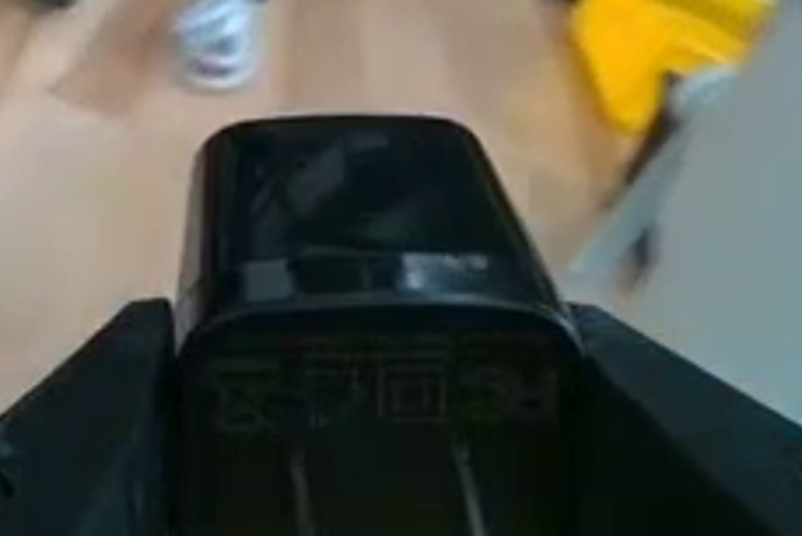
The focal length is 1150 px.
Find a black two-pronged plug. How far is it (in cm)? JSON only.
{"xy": [376, 404], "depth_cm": 8.7}
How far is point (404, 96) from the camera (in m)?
0.478
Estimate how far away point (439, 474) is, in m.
0.089
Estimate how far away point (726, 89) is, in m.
0.262
